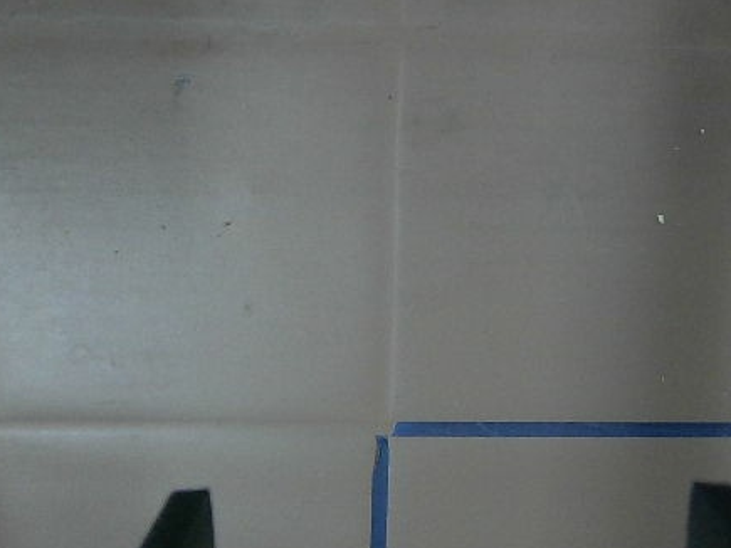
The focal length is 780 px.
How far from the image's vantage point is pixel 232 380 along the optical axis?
1.566ft

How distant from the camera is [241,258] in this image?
45.5 centimetres

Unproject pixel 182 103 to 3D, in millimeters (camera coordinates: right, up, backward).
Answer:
(-101, 95, -430)

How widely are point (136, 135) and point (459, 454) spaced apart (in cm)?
27.2

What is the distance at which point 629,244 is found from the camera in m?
0.45

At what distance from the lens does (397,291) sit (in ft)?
1.51

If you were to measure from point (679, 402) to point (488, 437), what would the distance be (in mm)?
120

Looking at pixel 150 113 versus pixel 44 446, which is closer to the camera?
pixel 150 113

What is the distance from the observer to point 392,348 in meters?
0.47

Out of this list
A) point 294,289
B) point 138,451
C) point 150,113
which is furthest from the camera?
point 138,451

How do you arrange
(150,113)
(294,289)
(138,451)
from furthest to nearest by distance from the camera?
(138,451) → (294,289) → (150,113)

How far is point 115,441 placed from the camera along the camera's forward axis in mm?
488

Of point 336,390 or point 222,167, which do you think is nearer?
point 222,167

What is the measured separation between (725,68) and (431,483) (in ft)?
0.99

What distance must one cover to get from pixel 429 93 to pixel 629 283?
164 millimetres

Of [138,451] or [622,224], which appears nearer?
[622,224]

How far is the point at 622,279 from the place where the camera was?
18.08 inches

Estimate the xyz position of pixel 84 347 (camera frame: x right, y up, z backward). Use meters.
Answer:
(-0.166, -0.043, -0.471)

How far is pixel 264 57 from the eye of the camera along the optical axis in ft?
1.39

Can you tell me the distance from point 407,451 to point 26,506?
0.24m

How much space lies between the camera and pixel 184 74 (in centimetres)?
42.6

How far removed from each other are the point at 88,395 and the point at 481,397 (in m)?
0.24

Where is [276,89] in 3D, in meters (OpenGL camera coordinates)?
(-0.049, 0.102, -0.428)
